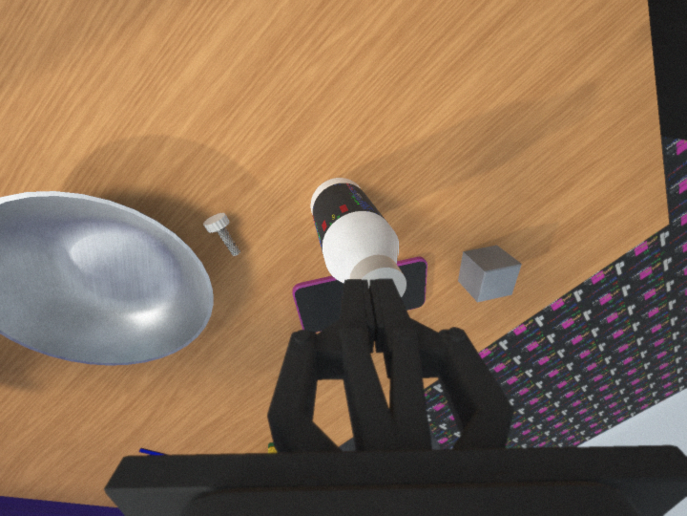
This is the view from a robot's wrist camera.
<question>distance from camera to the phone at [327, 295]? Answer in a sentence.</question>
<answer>From the lens, the phone at [327, 295] is about 0.306 metres away.</answer>
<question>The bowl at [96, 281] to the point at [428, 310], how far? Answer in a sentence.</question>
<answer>As the crow flies, the bowl at [96, 281] to the point at [428, 310] is 0.349 metres.</answer>
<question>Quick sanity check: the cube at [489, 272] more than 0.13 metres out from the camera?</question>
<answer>Yes</answer>
